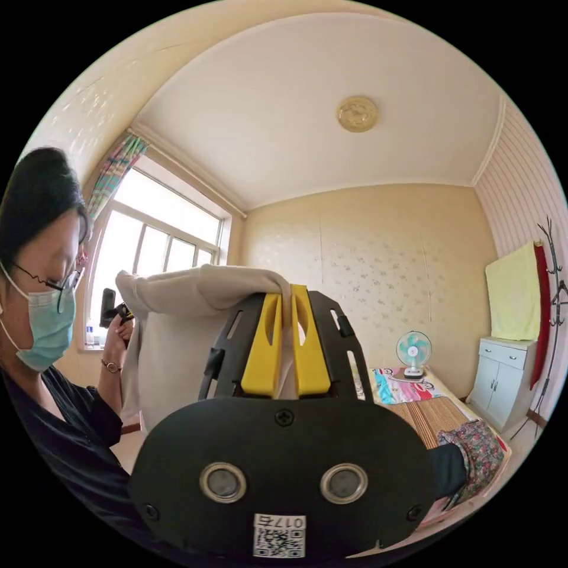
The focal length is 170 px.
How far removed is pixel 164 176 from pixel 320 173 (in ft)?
7.776

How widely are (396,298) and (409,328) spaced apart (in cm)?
43.0

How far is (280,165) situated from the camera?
2.075m

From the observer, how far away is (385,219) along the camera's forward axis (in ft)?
6.724

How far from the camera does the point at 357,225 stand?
223.1cm

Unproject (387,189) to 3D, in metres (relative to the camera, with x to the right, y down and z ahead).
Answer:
(1.712, -1.635, 2.061)

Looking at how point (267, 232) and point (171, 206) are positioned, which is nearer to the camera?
point (171, 206)

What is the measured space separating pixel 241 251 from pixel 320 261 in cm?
152.2

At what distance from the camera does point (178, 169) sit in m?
1.690

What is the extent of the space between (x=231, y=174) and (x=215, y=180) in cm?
29.6

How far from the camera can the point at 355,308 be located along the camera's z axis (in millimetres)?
2098

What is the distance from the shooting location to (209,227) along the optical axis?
8.886 feet

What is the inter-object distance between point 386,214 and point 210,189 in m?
2.776

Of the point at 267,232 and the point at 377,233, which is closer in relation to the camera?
the point at 377,233

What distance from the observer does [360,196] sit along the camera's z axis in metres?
2.250

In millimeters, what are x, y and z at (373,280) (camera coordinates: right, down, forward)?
(1252, -145, 2045)

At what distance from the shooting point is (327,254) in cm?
237.3

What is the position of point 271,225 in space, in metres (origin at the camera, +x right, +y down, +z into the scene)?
(-0.186, -1.187, 2.851)

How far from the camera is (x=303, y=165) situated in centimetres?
207.7

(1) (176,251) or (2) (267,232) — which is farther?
(2) (267,232)

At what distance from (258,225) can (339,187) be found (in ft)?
5.358
